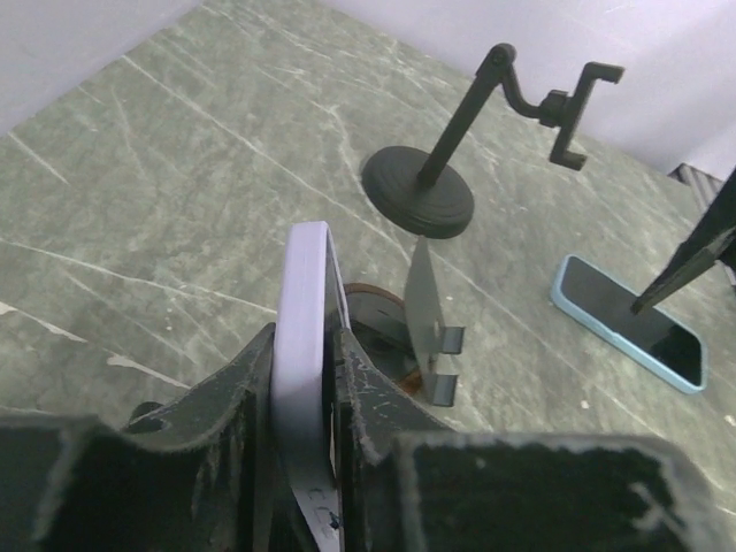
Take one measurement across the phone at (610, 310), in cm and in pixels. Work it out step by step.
True span ≈ 15.4 cm
Edge pixels: (557, 275), (705, 374)
Span in pixels = sqrt((705 - 557)^2 + (374 - 275)^2) = 178 px
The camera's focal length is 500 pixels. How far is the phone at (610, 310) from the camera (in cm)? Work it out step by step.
Depth = focal length * true span / span in pixels = 500 * 15.4 / 178 = 43.3 cm
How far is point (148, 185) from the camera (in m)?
0.37
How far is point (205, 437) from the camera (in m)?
0.07
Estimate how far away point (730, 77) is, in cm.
66.4
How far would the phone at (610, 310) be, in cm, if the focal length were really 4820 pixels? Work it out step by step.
Depth = focal length * true span / span in pixels = 4820 * 15.4 / 178 = 417.0 cm
